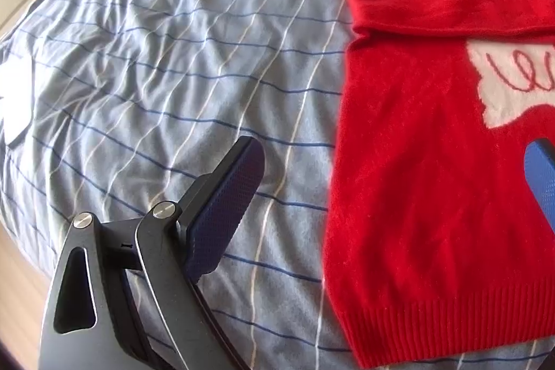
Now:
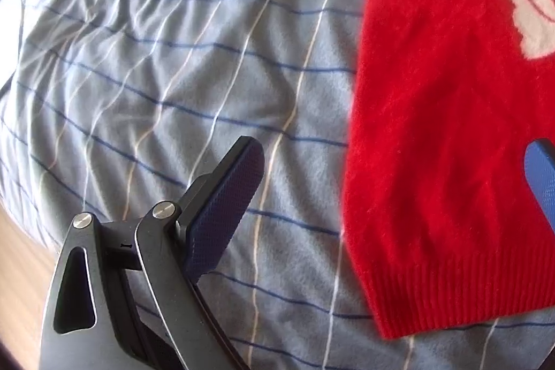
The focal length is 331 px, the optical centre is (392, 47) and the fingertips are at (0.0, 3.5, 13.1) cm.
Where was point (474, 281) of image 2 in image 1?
[437, 322]
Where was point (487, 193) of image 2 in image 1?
[446, 249]
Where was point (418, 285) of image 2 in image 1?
[388, 324]
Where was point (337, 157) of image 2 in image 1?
[319, 219]
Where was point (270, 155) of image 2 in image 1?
[263, 216]
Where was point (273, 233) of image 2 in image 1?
[267, 280]
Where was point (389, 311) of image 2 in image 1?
[364, 345]
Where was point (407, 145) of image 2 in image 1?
[376, 210]
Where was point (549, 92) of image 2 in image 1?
[508, 158]
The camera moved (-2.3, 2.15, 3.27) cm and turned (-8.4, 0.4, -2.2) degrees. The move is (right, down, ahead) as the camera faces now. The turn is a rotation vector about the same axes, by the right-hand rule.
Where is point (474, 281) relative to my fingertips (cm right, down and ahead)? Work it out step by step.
In image 1: (437, 322)
Lens distortion: too large to triangulate
Depth ≈ 13.6 cm
Right of the camera ≈ 4.3 cm
Down from the camera ≈ 12.2 cm
Offset = (right, down, depth) - fingertips = (4.3, 12.2, 13.6) - (0.0, 3.5, 13.1) = (4.3, 8.7, 0.5) cm
Between the fingers? no
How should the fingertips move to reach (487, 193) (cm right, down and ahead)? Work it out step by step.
In image 1: (446, 249)
Lens distortion: noticeable, but triangulation still works here
Without the rotation = (446, 249) rotated by (8.4, -0.4, 2.2) degrees = (433, 189)
Shift in x = 433 - 487 = -54 px
Pixels from centre = 433 - 392 = 41 px
Depth = (focal length * move right - pixels from centre * move ahead) / shift = (331 * (-2.3) - 41 * 3.27) / (-54) = (-761.3 - 134.07) / (-54) = -895.37 / (-54) = 16.6 cm
Right of the camera ≈ 5.3 cm
Down from the camera ≈ 8.1 cm
Offset = (right, down, depth) - fingertips = (5.3, 8.1, 16.6) - (0.0, 3.5, 13.1) = (5.3, 4.6, 3.5) cm
Between the fingers? no
